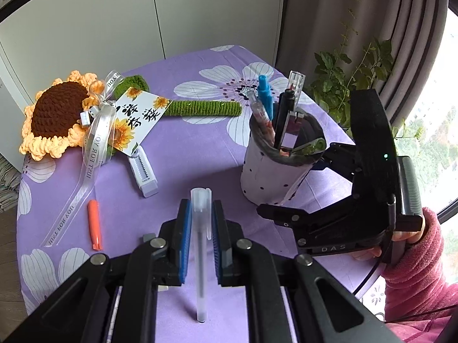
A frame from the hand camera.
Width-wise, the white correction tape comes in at 26 millimetres.
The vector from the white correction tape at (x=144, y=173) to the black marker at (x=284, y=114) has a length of 179 millimetres.
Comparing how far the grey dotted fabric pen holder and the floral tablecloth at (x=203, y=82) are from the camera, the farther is the floral tablecloth.
